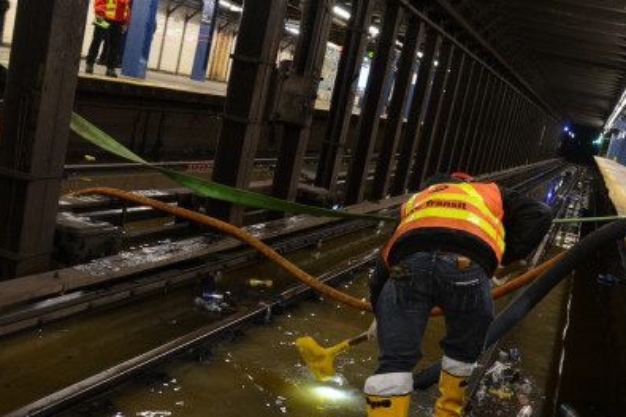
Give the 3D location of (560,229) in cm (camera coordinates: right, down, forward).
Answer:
(522, 45, 1512)

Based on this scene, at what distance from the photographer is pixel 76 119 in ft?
18.2

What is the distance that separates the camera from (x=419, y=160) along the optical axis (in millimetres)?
14856

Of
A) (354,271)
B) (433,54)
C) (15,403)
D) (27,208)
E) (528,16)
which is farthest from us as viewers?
(528,16)

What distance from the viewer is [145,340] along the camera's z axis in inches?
192

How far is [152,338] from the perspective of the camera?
16.1 ft

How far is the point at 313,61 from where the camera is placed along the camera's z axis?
849 centimetres

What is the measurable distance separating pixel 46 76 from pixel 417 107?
9961 mm

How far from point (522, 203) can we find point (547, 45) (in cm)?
1765

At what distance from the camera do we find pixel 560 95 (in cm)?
3732

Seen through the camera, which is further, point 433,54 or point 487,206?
point 433,54

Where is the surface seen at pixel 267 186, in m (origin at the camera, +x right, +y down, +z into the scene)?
(-0.73, -0.34, 11.45)

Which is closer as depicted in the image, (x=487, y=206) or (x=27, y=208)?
(x=487, y=206)

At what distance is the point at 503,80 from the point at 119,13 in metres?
13.0

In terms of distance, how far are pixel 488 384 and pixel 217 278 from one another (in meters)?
2.70

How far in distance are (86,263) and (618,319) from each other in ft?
19.9

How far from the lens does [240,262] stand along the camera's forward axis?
23.5 feet

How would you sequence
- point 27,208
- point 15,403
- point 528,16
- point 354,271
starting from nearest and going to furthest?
point 15,403 < point 27,208 < point 354,271 < point 528,16

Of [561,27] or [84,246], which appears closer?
[84,246]

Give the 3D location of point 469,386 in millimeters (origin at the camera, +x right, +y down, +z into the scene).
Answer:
(1088, 1233, 4897)

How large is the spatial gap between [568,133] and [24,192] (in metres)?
65.7

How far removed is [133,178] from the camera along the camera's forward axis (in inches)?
435

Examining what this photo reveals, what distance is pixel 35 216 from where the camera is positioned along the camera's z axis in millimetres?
4849
